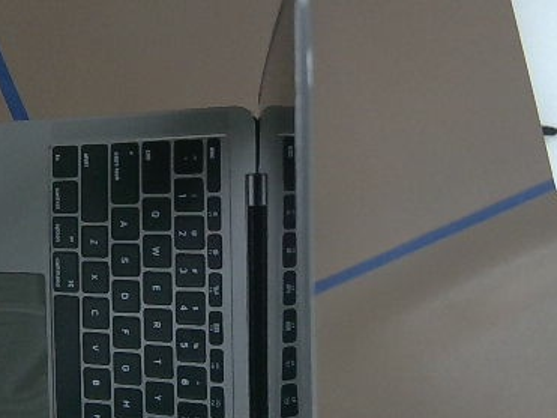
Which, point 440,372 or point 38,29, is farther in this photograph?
point 440,372

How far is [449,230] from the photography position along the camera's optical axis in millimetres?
599

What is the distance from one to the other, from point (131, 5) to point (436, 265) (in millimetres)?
324

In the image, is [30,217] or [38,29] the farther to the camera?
[38,29]

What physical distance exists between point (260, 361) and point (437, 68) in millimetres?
404

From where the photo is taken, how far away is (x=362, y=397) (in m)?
0.594

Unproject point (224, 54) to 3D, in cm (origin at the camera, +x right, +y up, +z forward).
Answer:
(-4.0, 11.4, 51.8)

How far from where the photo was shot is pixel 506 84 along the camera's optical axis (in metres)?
0.597

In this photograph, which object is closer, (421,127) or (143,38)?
(143,38)

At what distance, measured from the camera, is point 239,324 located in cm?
23.6

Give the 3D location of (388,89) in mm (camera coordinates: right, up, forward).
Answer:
(87, 95, 563)

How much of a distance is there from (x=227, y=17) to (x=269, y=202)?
1.098 ft

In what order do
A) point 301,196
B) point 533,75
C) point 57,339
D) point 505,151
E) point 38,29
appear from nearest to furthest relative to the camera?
point 301,196 < point 57,339 < point 38,29 < point 505,151 < point 533,75

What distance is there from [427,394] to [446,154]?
211 mm

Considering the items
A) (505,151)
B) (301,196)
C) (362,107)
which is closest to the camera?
(301,196)

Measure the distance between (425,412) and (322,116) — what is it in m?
0.278

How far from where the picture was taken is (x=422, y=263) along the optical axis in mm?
594

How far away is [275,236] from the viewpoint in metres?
0.203

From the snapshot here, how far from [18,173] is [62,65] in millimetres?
237

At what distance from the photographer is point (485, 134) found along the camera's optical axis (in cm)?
59.6

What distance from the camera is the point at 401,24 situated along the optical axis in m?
0.559

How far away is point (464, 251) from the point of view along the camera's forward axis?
0.606 m

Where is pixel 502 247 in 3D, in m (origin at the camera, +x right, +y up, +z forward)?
(0.196, -0.034, 0.617)
